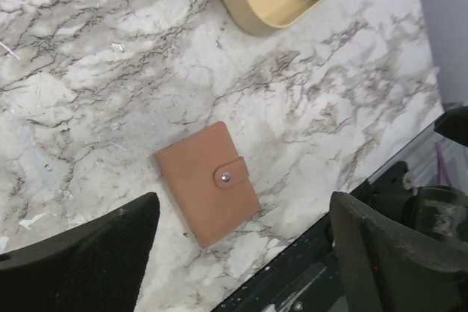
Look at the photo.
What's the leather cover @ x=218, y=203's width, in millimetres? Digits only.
77

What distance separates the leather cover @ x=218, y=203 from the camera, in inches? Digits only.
12.5

